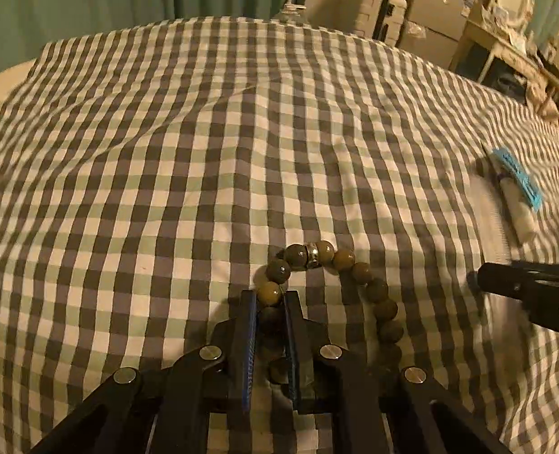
Query: I need to know which of the spot at pixel (447, 61) and the checked cloth at (143, 173) is farther from the camera.
a. the checked cloth at (143, 173) b. the spot at pixel (447, 61)
Result: b.
Query: How far into the scene is the checked-cloth desk at (143, 145), counting from the camera?
a. 9 inches b. 4 inches c. 6 inches
Result: c.
Query: Tell me if the spot at pixel (296, 138) is beyond 20 inches from the camera.
a. Yes b. No
Result: b.
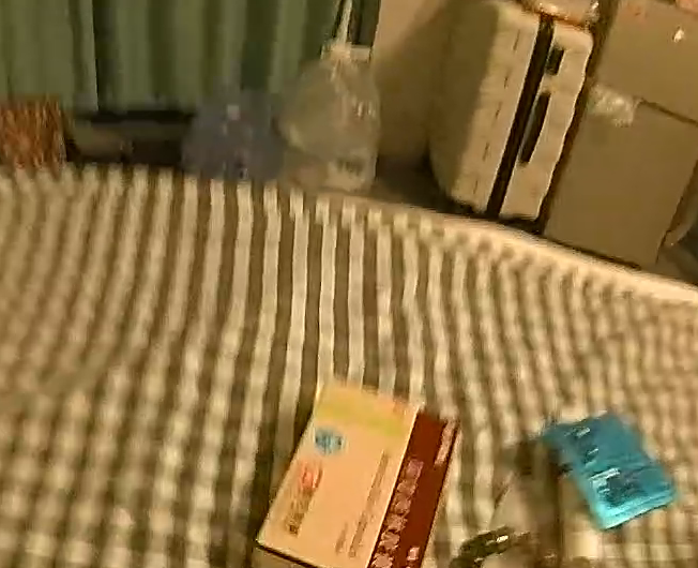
Query: I need to know which of the spot at pixel (206, 277) and the checked cloth at (88, 484) is farther from the camera.
a. the checked cloth at (88, 484) b. the spot at pixel (206, 277)
Result: b.
Query: How far into the scene is the medicine box at (361, 501), counting from the camera?
a. 7 inches b. 11 inches
Result: b.
Query: Tell me if the blue packet at (609, 468) is beyond 30 inches from the camera.
a. No b. Yes
Result: a.
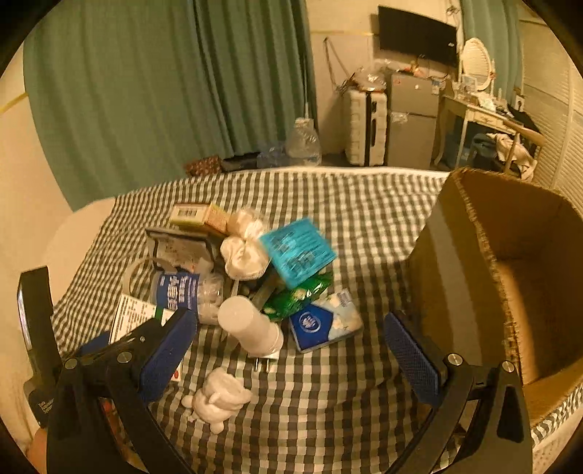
Query: I need to know which of the blue tissue pack at (324, 325) and the white figurine at (219, 397) is farther from the camera.
a. the white figurine b. the blue tissue pack
Result: b.
Query: How far into the scene is the checked cloth at (364, 226), counting from the camera?
a. 6 inches b. 13 inches
Result: b.
Query: Tell me if the white cylinder at (251, 325) is beyond 11 inches from the camera.
a. No b. Yes
Result: a.
